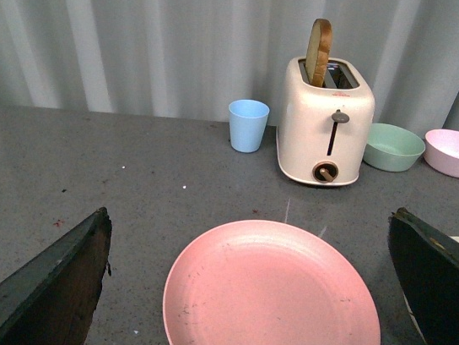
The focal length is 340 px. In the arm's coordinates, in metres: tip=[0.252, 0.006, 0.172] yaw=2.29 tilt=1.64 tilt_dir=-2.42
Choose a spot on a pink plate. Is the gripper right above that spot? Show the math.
Pink plate: at (272, 288)
Going straight down, the gripper lands: below the picture
Error right in the picture ≈ 0.063 m
Error up in the picture ≈ 0.203 m
Picture right, in the arm's axes = (cos(yaw), sin(yaw)) = (cos(2.29), sin(2.29)) = (-0.659, 0.752)
Picture up, in the arm's axes = (-sin(yaw), cos(yaw)) = (-0.752, -0.659)
Move = error right × picture right + error up × picture up = 0.063 × (-0.659, 0.752) + 0.203 × (-0.752, -0.659) = (-0.194, -0.086) m
Target = tip + move = (0.252, 0.006) + (-0.194, -0.086) = (0.058, -0.080) m
Length of the move = √((-0.194)² + (-0.086)²) = 0.212 m
Lined up (within 0.02 m)? 0.212 ≥ 0.02, so no
